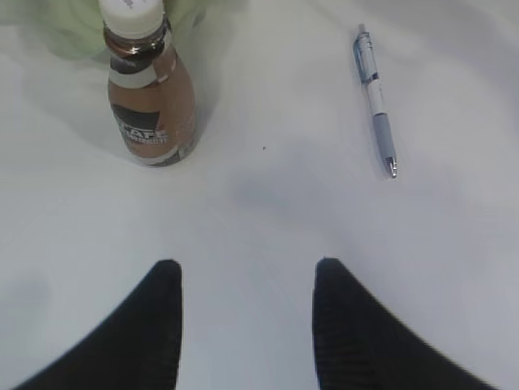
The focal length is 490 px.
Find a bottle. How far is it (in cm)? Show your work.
Location: (151, 90)
Edges: (110, 80), (178, 57)
Span in the image = sqrt((178 - 110)**2 + (80 - 57)**2) = 72 px
Real span ~ 4.4 cm
Depth = focal length * real span / span in the image = 490 * 4.4 / 72 = 29.9 cm
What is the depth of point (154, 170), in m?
0.391
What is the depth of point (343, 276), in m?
0.108
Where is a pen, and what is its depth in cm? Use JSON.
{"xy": [362, 47], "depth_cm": 43.7}
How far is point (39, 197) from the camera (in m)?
0.378
